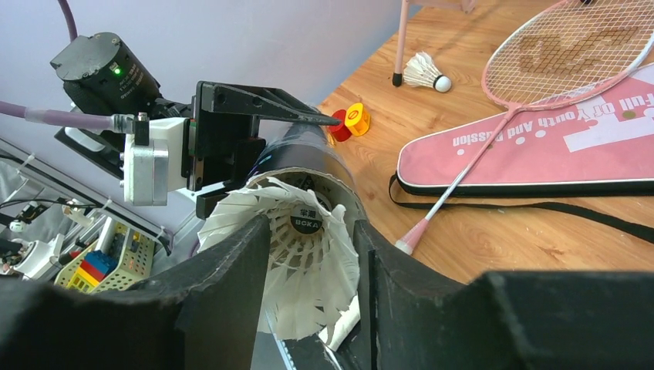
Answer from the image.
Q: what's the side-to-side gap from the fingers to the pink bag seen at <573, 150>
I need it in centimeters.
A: Right by 30.1 cm.
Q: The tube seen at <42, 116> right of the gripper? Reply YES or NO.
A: NO.
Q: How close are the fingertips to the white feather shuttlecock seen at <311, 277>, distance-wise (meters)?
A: 0.026 m.
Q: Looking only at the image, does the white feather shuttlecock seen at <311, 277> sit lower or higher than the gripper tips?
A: Lower.
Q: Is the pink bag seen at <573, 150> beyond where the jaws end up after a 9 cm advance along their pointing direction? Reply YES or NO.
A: YES.
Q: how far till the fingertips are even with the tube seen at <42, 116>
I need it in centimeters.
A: 7.7 cm.
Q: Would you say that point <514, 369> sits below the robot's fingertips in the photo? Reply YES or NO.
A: YES.
